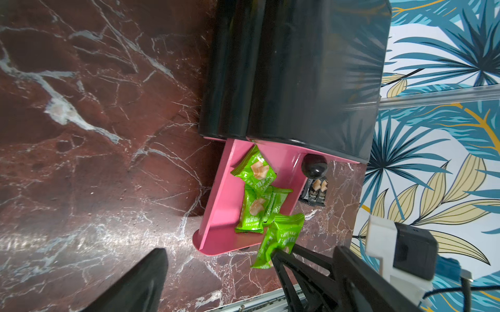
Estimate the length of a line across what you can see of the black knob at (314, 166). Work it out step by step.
Real span ≈ 2.9 cm
Edge pixels: (301, 166), (327, 166)
Apparent span = 327 − 301 = 26 px
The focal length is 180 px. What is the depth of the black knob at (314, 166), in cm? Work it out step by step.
Distance from the camera = focal length × real span ÷ apparent span = 180 × 2.9 ÷ 26 = 20.1 cm
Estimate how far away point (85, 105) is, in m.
0.19
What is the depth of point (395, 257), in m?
0.15
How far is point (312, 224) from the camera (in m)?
0.52
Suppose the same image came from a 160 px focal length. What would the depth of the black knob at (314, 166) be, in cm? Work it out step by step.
Distance from the camera = focal length × real span ÷ apparent span = 160 × 2.9 ÷ 26 = 17.8 cm
